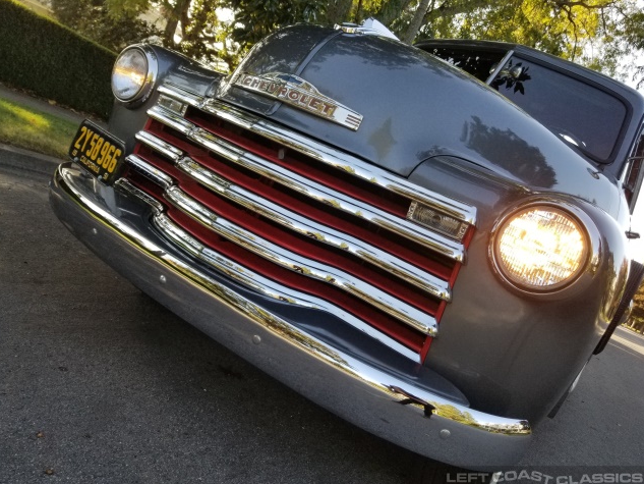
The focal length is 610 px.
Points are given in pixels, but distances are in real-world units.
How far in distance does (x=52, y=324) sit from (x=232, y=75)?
148 cm

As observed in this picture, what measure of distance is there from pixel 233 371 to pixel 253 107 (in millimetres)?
1353

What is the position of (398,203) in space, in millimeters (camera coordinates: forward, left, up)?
(2289, -288, 146)

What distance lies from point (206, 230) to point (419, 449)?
4.05 ft

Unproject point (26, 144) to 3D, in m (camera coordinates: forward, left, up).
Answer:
(6.04, 2.94, 0.97)

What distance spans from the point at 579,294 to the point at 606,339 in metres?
1.27

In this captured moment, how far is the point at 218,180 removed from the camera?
2.53 meters

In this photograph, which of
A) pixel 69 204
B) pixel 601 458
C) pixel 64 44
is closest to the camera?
pixel 69 204

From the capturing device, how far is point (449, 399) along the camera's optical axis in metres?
2.00

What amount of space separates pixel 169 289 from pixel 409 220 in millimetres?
951

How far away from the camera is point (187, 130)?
2.70m

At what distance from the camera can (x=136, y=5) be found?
55.1 feet

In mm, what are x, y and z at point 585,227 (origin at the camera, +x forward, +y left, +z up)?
(1992, -866, 47)

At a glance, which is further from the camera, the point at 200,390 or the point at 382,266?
the point at 200,390

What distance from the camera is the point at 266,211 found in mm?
2404

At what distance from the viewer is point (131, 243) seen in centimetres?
242

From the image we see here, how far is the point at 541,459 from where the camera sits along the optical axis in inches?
144

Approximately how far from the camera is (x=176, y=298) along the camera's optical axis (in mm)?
2321

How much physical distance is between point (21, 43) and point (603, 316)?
10.7m

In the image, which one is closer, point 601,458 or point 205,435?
point 205,435

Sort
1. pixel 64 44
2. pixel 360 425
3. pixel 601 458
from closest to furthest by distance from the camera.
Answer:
1. pixel 360 425
2. pixel 601 458
3. pixel 64 44

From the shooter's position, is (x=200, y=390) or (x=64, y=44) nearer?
(x=200, y=390)

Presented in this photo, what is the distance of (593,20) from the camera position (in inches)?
664
